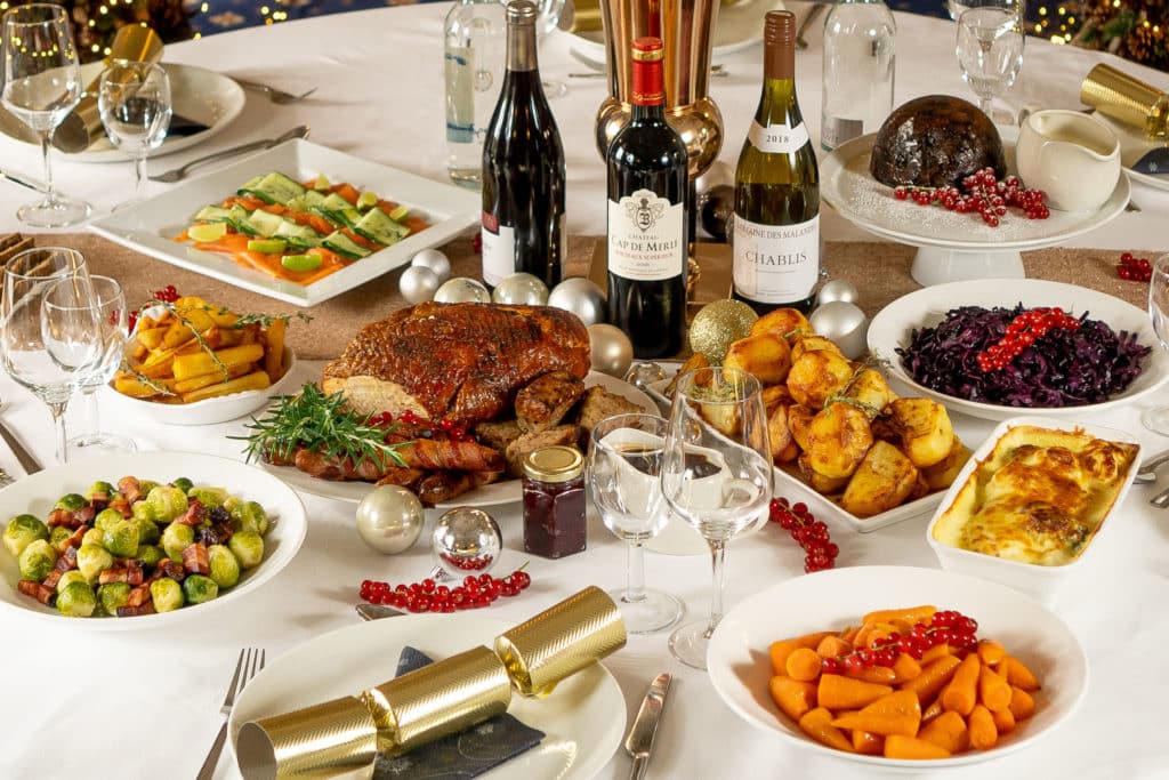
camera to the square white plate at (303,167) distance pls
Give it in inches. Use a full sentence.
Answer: The camera is separated from the square white plate at (303,167) by 92.6 in.
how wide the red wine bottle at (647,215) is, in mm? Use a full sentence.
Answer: The true width of the red wine bottle at (647,215) is 69 mm.
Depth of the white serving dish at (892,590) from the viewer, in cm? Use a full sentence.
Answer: The distance from the camera to the white serving dish at (892,590) is 150.6 cm.
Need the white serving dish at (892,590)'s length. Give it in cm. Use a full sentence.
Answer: The estimated length of the white serving dish at (892,590) is 26.4 cm.
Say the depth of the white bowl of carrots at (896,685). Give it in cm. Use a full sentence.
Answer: From the viewpoint of this photo, the white bowl of carrots at (896,685) is 140.8 cm away.
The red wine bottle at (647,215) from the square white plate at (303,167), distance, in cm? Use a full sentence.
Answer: Between the red wine bottle at (647,215) and the square white plate at (303,167), the distance is 66.0 cm.
